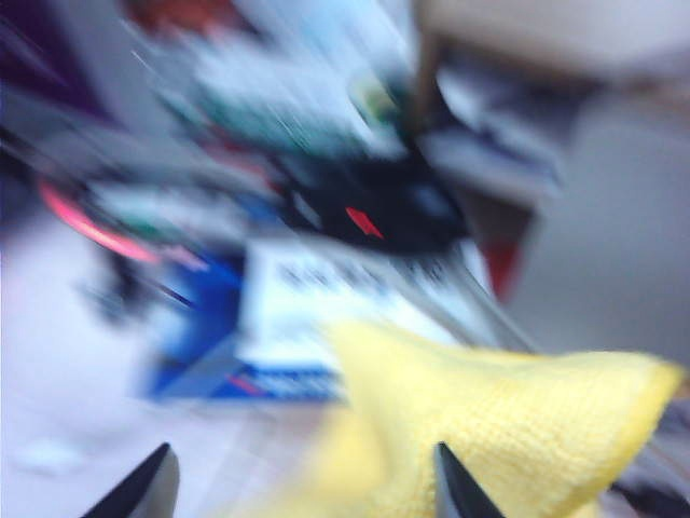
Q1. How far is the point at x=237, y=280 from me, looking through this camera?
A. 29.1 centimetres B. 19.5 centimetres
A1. A. 29.1 centimetres

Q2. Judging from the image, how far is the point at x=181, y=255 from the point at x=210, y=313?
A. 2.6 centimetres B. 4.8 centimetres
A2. B. 4.8 centimetres

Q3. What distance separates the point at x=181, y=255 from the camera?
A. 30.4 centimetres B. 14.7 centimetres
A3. A. 30.4 centimetres

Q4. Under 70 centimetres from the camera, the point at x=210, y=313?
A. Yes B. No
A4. A. Yes

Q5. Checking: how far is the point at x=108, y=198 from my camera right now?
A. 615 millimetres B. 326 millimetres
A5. B. 326 millimetres

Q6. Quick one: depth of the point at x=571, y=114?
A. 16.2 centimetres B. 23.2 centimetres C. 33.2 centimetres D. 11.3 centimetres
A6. B. 23.2 centimetres

